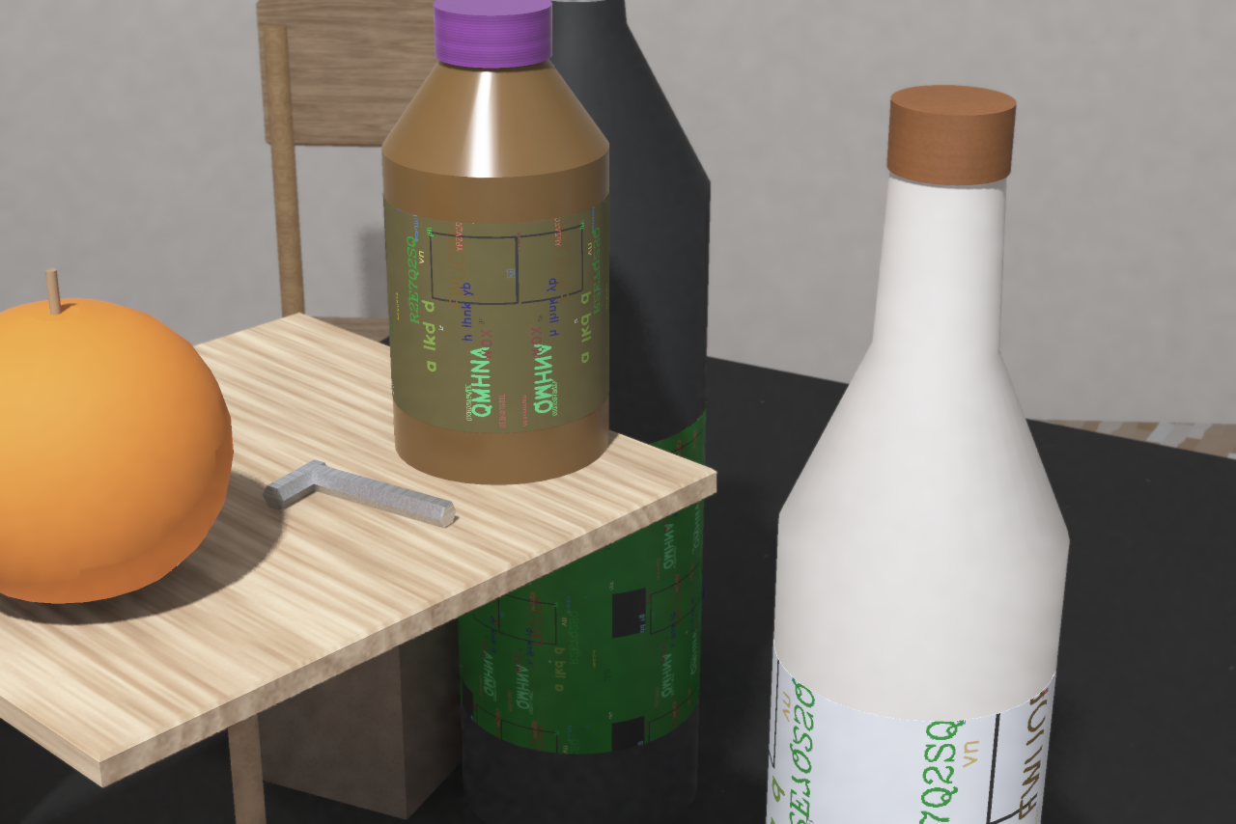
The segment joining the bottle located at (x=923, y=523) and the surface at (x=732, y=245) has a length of 2.726 metres.
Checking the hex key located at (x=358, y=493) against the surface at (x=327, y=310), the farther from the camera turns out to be the surface at (x=327, y=310).
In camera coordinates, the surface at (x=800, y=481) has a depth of 0.515 metres.
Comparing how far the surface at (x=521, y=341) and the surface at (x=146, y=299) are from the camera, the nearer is the surface at (x=521, y=341).
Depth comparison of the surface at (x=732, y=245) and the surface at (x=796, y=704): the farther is the surface at (x=732, y=245).
